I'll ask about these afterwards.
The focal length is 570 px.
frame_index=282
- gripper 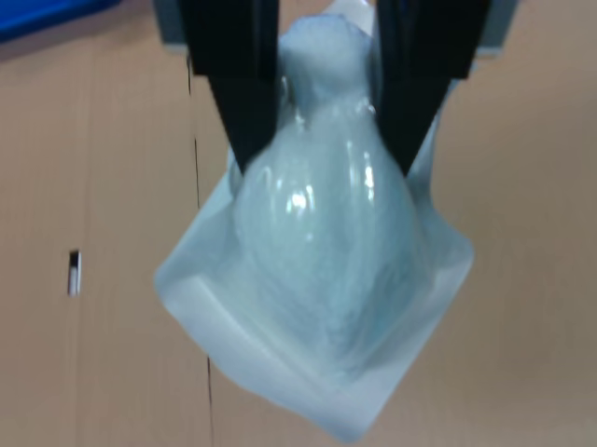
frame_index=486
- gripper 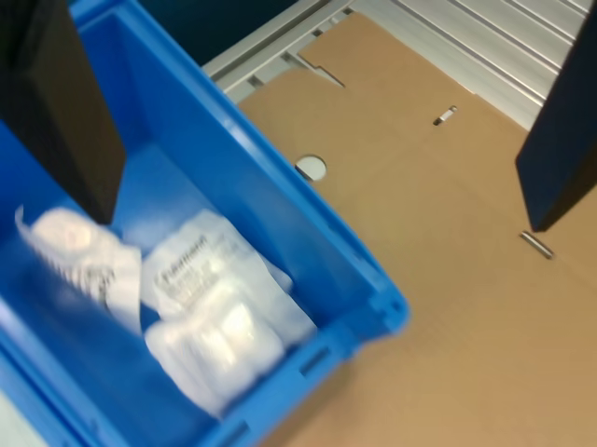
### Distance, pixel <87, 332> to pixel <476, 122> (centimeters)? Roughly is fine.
34

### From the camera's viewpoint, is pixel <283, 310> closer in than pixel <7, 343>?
No.

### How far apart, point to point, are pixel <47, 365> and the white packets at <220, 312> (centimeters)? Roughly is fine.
11

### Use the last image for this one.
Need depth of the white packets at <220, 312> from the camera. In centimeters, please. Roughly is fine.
33

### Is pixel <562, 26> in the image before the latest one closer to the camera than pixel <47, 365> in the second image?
No.

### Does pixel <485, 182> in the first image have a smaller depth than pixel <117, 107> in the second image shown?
Yes.

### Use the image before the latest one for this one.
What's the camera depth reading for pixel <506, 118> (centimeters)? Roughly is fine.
32

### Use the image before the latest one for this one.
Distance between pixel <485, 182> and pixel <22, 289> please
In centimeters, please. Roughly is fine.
28

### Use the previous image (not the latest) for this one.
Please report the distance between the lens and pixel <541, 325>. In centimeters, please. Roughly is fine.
27

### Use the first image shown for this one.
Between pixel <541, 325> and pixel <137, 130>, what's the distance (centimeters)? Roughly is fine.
27

